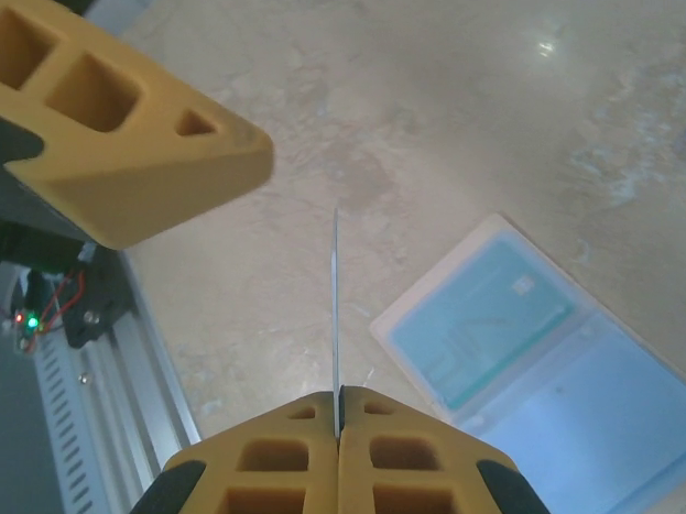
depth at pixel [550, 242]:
24.8 cm
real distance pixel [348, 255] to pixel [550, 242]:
12.5 cm
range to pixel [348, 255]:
29.9 cm
